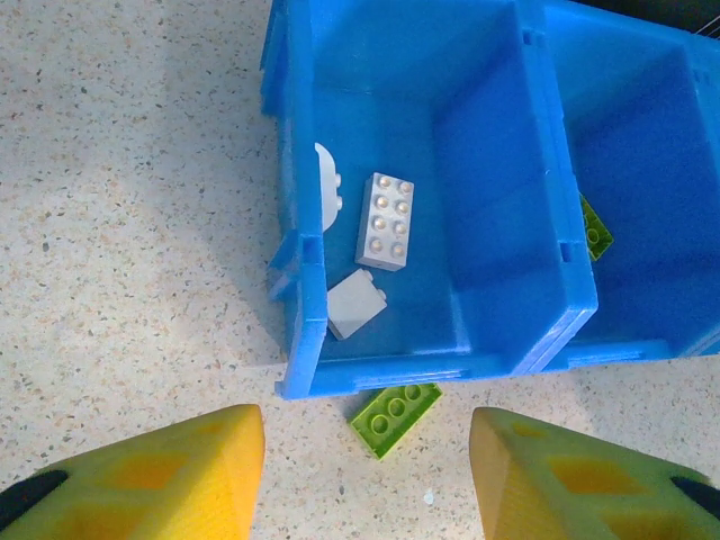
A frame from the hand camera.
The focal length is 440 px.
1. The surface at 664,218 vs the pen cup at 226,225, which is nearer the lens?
no pen cup visible
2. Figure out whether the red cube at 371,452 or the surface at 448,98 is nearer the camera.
not in view
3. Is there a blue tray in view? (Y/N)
Y
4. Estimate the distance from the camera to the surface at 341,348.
about 29.6 cm
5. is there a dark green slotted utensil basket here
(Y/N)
N
